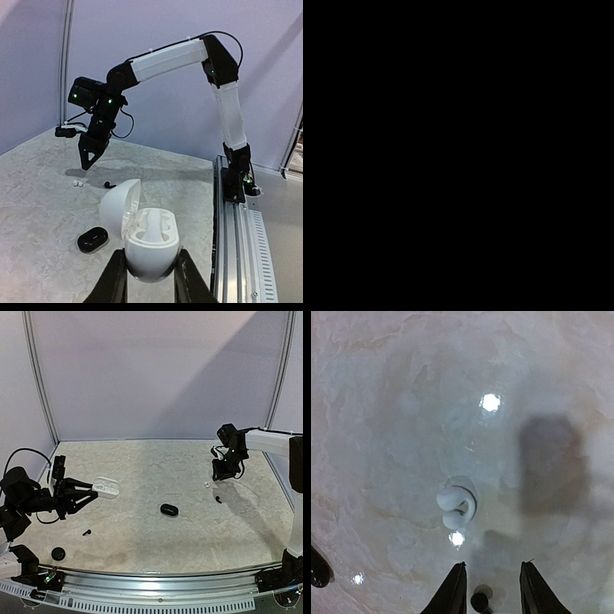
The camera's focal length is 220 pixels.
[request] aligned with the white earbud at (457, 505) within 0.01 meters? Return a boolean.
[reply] false
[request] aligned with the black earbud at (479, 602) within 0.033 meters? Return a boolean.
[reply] false
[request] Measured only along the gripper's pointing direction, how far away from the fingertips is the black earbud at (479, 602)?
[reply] 0.022 meters
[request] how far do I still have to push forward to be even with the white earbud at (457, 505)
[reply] 0.048 meters
